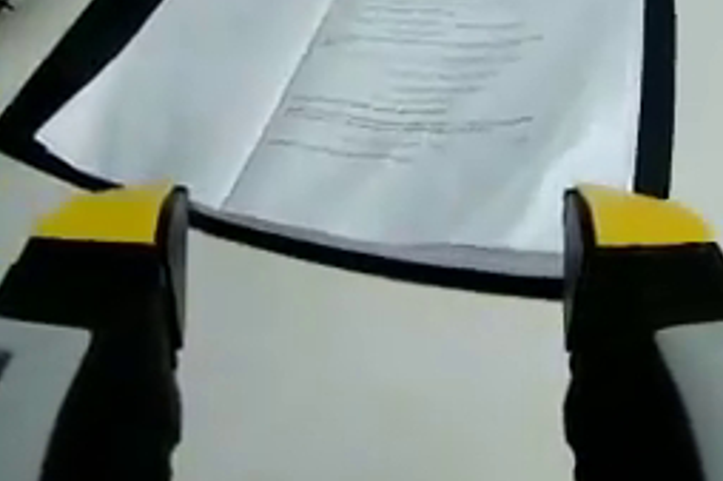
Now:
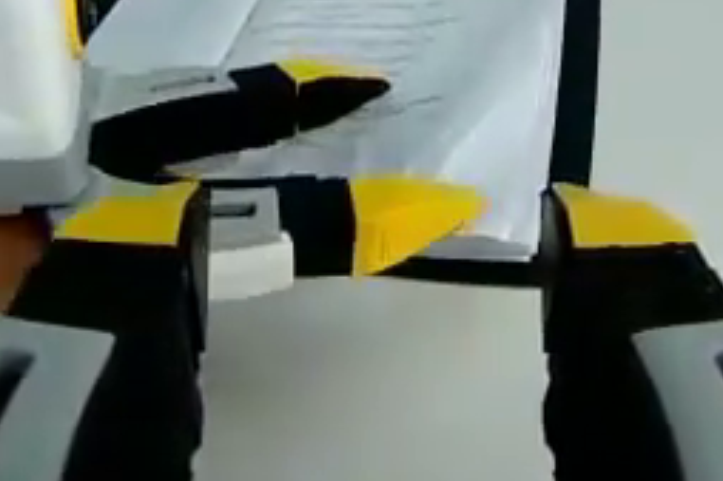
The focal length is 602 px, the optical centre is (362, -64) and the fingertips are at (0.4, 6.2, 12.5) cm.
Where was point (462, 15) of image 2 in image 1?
[543, 37]
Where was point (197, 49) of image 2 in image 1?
[268, 55]
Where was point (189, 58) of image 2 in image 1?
[259, 63]
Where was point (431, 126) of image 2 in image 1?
[524, 147]
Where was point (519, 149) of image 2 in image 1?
[613, 170]
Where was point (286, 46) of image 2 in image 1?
[362, 59]
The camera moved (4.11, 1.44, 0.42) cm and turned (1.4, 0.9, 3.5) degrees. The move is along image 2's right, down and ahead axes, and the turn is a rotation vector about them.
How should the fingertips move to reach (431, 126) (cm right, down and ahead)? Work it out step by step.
Match in image 1: (524, 147)
Lens distortion: too large to triangulate
Estimated depth ≈ 22.7 cm
Right of the camera ≈ 2.7 cm
Down from the camera ≈ 7.5 cm
Offset = (right, down, depth) − fingertips = (2.7, 7.5, 22.7) − (0.4, 6.2, 12.5) = (2.3, 1.3, 10.2) cm
Between the fingers? no
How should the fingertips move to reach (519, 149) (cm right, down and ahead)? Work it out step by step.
Match in image 1: (613, 170)
Lens distortion: too large to triangulate
Estimated depth ≈ 20.4 cm
Right of the camera ≈ 5.7 cm
Down from the camera ≈ 7.7 cm
Offset = (right, down, depth) − fingertips = (5.7, 7.7, 20.4) − (0.4, 6.2, 12.5) = (5.3, 1.5, 7.9) cm
Between the fingers? no
